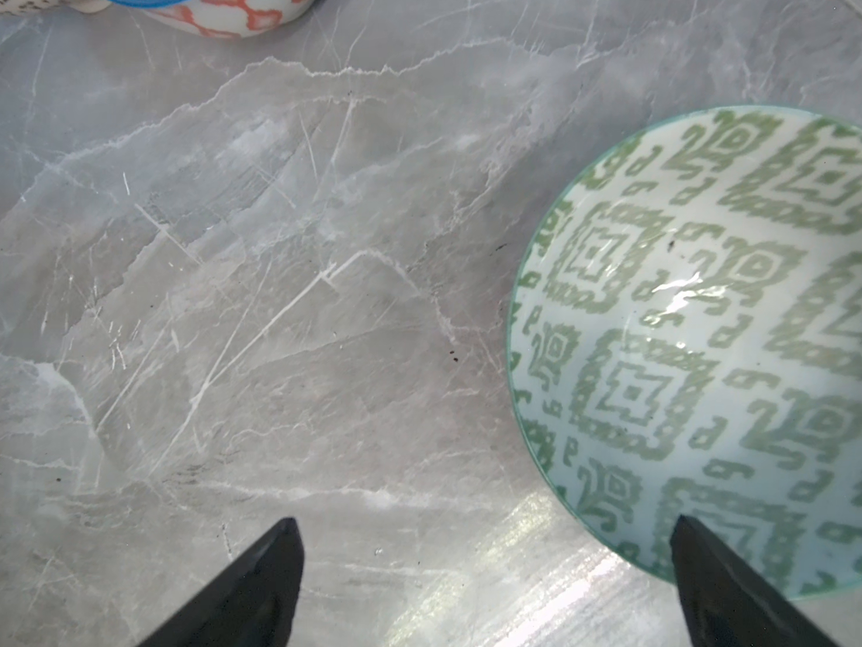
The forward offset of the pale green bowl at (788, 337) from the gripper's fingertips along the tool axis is 6 centimeters.
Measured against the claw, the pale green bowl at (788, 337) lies right.
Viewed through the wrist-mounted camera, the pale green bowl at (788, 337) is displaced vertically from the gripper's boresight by 2 centimeters up.
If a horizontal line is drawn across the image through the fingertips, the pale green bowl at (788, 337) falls above it.
